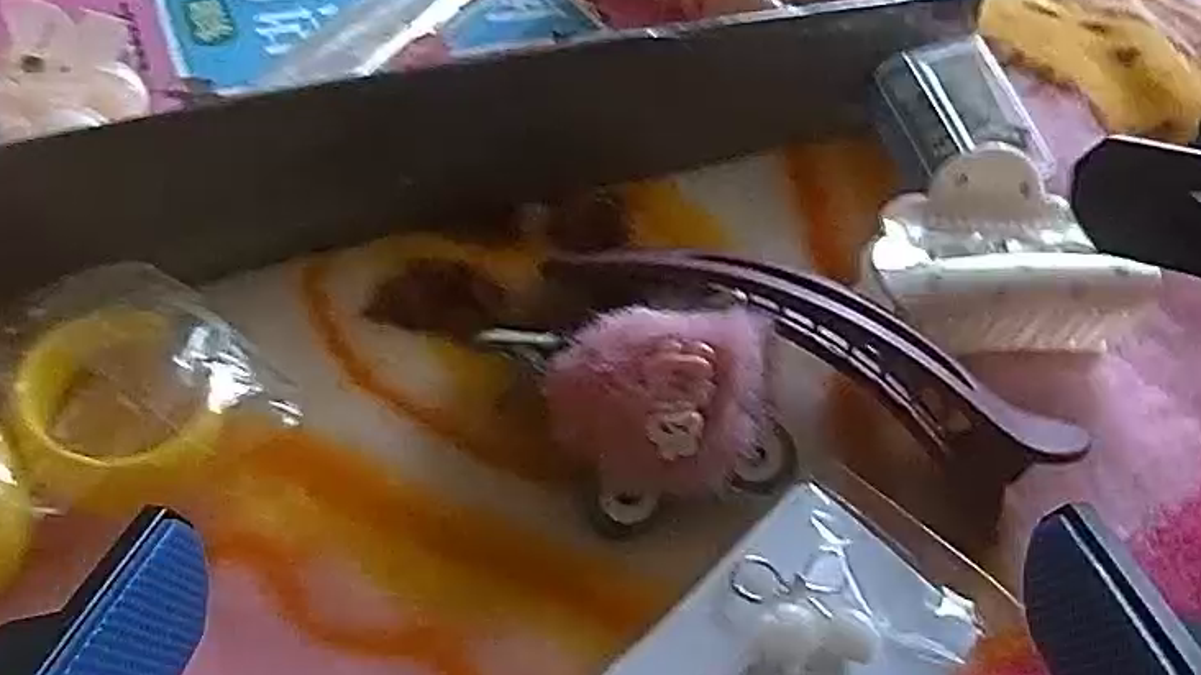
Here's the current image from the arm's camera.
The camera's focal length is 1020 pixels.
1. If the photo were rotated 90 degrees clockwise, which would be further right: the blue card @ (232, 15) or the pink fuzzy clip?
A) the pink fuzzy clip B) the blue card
B
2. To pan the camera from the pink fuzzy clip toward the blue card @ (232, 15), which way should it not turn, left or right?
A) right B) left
A
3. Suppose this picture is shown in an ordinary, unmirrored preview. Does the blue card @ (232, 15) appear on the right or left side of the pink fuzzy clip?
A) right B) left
B
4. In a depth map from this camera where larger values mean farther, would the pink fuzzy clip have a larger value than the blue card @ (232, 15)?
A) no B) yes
A
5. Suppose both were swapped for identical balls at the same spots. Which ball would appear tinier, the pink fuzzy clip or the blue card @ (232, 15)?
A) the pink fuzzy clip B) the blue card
B
